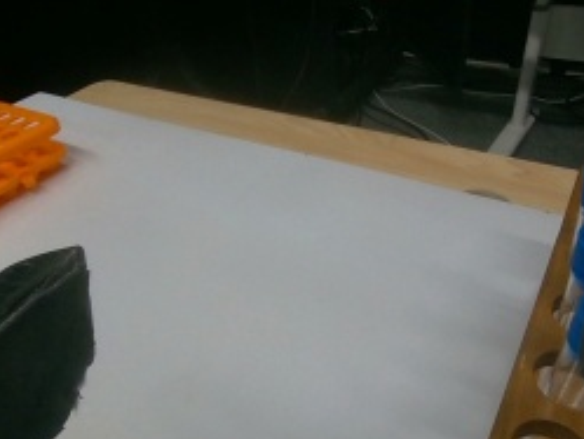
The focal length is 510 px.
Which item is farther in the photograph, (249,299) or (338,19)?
(338,19)

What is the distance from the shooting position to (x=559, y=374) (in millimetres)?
158

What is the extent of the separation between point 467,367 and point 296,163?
23.9cm

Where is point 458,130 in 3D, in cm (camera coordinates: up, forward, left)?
(30.1, 174.6, -56.3)

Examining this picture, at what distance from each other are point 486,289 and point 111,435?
0.23 meters

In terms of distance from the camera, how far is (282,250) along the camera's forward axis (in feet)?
1.17

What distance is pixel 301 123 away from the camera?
21.79 inches

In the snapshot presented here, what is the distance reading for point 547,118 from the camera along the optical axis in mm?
1741

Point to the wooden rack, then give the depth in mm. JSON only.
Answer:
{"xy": [549, 428], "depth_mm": 150}

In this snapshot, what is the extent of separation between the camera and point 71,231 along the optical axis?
399mm

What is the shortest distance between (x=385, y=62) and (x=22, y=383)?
2117 mm

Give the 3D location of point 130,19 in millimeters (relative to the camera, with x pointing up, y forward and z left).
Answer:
(604, 1554, 491)

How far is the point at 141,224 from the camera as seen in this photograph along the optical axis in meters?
0.40

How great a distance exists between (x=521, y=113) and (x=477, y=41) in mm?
542

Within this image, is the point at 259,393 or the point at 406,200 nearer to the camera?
the point at 259,393

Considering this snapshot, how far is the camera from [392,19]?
200.4 centimetres

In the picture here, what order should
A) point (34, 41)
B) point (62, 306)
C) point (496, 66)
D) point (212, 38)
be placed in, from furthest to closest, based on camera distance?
point (496, 66) → point (212, 38) → point (34, 41) → point (62, 306)

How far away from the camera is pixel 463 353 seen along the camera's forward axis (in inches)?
10.78
